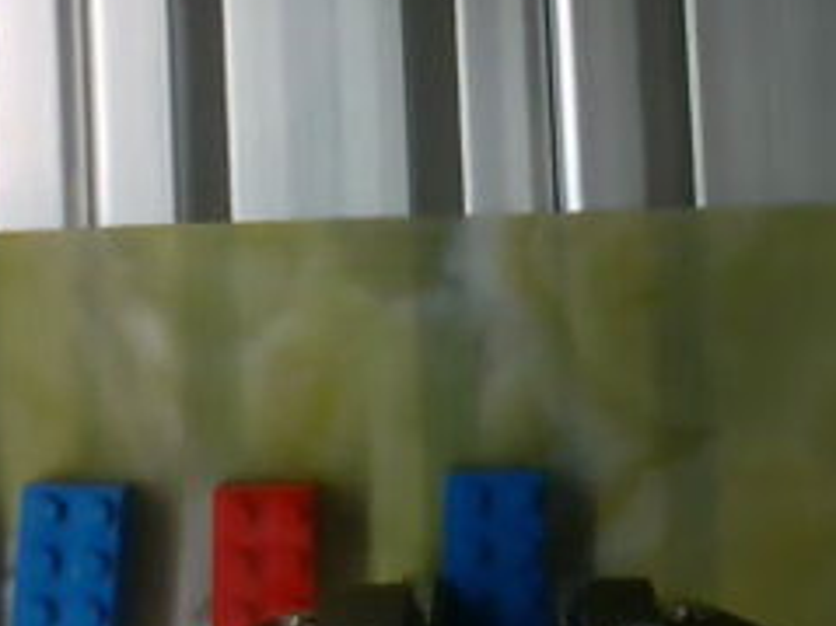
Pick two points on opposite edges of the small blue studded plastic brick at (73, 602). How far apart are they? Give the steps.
True size: about 1.7 cm
Edge pixels: (17, 597), (121, 607)
Size in pixels = sqrt((121 - 17)^2 + (607 - 597)^2) = 104 px
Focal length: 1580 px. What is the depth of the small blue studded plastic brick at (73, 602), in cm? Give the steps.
Depth = focal length * true size / size in pixels = 1580 * 1.7 / 104 = 25.8 cm
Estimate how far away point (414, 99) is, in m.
0.270
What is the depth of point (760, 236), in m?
0.269
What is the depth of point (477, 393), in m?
0.265
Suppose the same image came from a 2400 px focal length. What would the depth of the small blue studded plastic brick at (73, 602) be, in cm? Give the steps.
Depth = focal length * true size / size in pixels = 2400 * 1.7 / 104 = 39.2 cm
